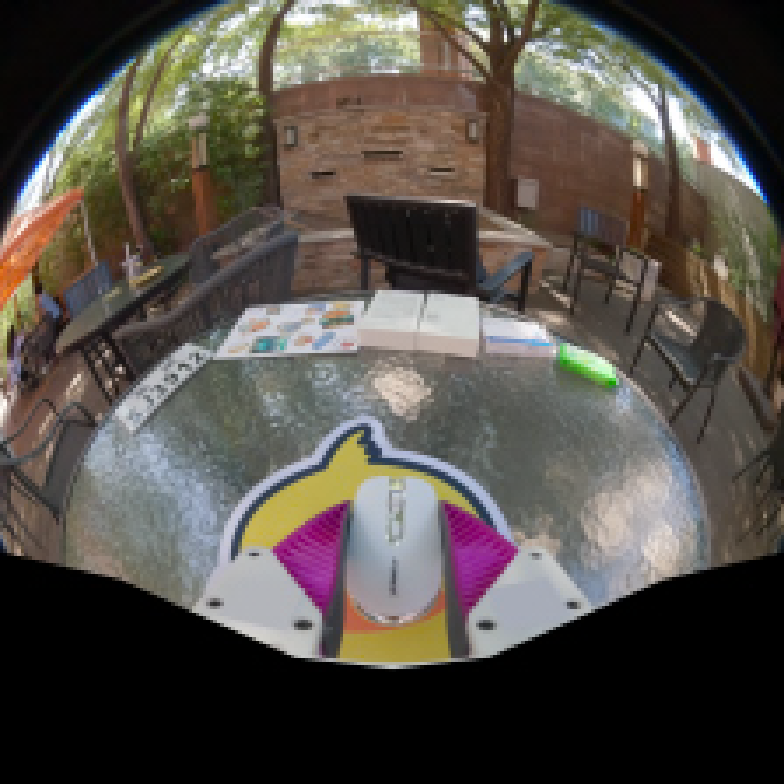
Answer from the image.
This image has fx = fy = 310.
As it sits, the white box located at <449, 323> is 2.4 cm tall.
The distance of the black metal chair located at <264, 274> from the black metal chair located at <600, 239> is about 256.8 cm.
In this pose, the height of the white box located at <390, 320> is 2.5 cm.
